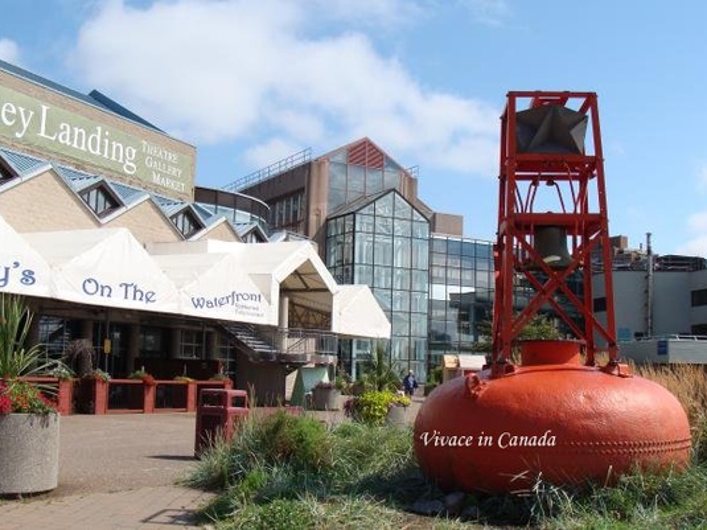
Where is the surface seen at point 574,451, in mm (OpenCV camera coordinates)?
(1816, 1533, 7087)

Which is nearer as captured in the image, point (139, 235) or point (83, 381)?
point (83, 381)

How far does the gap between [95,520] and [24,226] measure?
22033 mm

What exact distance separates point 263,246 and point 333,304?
159 inches

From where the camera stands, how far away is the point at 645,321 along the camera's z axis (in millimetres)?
73394

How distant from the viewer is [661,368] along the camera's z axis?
10.8m

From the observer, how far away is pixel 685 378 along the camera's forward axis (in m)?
9.53

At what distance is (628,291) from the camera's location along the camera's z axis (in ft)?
240

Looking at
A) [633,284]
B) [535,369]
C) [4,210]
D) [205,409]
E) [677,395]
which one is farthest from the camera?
[633,284]

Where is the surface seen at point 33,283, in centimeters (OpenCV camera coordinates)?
(-752, 44, 2024)

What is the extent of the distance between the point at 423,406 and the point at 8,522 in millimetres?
3895

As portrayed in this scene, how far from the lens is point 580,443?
7.10 meters

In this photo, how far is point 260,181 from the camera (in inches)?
2908

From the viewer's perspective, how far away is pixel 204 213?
129ft

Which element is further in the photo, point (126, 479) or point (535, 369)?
point (126, 479)

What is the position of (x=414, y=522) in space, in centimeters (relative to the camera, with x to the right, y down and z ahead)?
(49, 209, 697)

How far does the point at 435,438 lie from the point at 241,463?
2.61 meters

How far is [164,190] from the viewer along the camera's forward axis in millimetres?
40587

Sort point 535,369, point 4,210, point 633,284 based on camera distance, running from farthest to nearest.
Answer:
point 633,284
point 4,210
point 535,369

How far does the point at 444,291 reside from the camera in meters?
65.8

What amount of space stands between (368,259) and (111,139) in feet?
83.0

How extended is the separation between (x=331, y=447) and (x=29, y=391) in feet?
10.6
